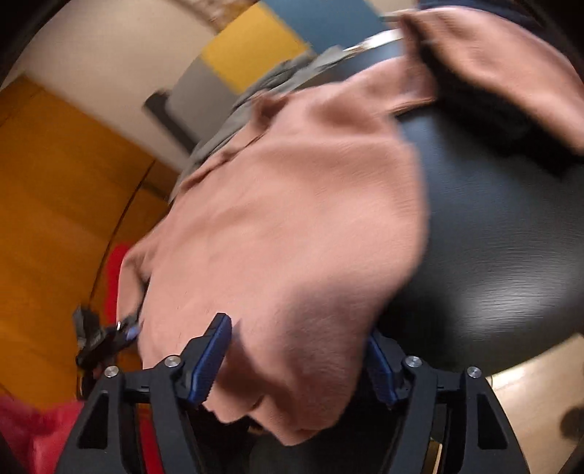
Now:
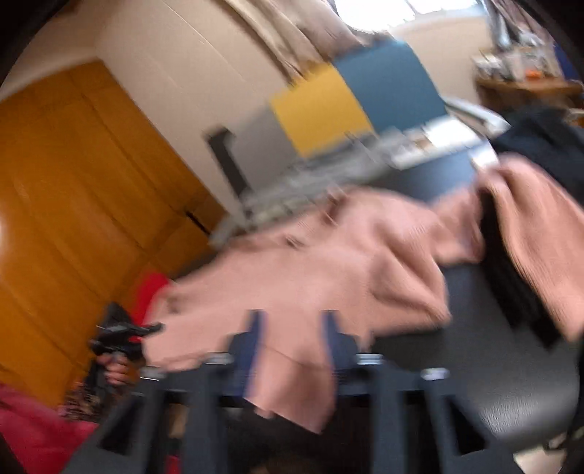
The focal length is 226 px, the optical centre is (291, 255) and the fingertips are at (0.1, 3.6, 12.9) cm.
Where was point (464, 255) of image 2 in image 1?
[416, 99]
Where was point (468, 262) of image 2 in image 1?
[423, 104]
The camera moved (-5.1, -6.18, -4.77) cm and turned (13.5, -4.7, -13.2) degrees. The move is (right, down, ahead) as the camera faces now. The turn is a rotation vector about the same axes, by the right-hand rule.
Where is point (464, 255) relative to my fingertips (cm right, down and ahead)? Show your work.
Same point in image 1: (416, 99)
Lens distortion: too large to triangulate
Depth by eye ≈ 19.9 cm
Right of the camera ≈ 19.6 cm
Down from the camera ≈ 0.0 cm
From the fingertips = (right, down, depth) - fingertips = (19.6, 0.0, 19.9) - (0.1, 3.6, 12.9) = (19.5, -3.6, 7.0) cm
Would the fingertips close on that exact spot? no
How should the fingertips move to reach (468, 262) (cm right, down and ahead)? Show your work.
Same point in image 1: (423, 104)
Lens distortion: too large to triangulate
Depth by eye ≈ 19.5 cm
Right of the camera ≈ 19.8 cm
Down from the camera ≈ 0.8 cm
From the fingertips = (right, down, depth) - fingertips = (19.8, 0.8, 19.5) - (0.1, 3.6, 12.9) = (19.7, -2.8, 6.6) cm
Would the fingertips close on that exact spot? no
